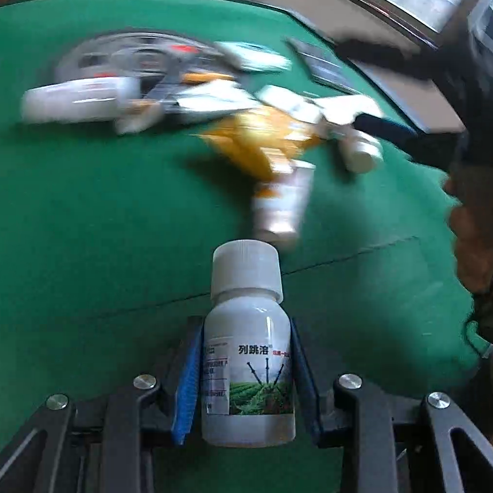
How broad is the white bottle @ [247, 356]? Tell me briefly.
I'd put it at 3.1 centimeters.
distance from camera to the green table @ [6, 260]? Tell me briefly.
Looks like 12.6 centimeters.
